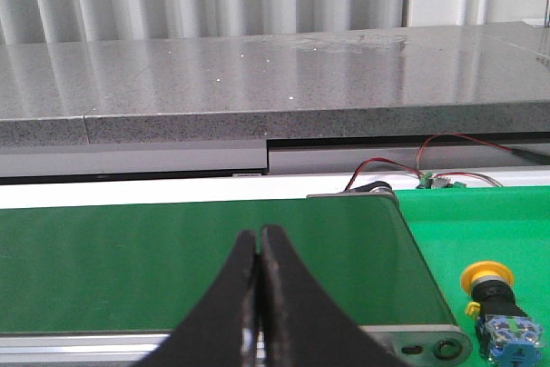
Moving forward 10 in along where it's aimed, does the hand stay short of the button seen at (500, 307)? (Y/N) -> N
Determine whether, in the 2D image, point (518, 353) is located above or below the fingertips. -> Below
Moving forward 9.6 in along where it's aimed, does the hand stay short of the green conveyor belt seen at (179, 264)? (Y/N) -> N
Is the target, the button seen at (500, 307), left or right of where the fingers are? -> Right
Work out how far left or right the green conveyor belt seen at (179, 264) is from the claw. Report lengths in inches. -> 2.4 in to the left
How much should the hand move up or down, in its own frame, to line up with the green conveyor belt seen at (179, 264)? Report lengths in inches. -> 5.0 in down
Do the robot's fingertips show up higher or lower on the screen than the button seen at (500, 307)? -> Higher
